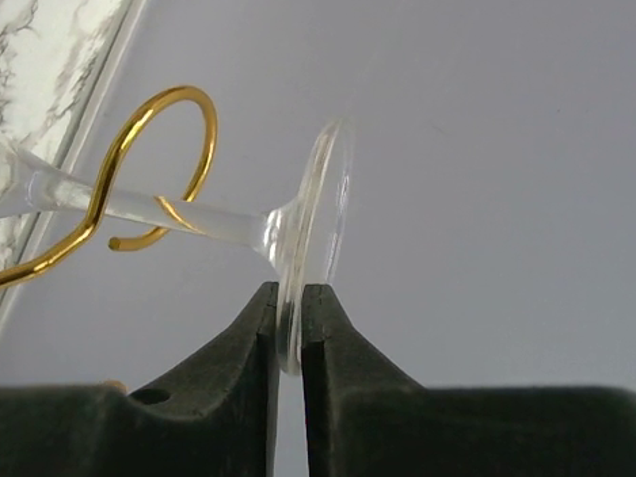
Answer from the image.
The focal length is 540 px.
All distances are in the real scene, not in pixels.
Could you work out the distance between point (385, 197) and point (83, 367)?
38.3cm.

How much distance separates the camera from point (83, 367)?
59.2cm.

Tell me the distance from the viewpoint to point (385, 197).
49.5cm.

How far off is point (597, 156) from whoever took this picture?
44.5cm.

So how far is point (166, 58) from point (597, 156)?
42.2cm.

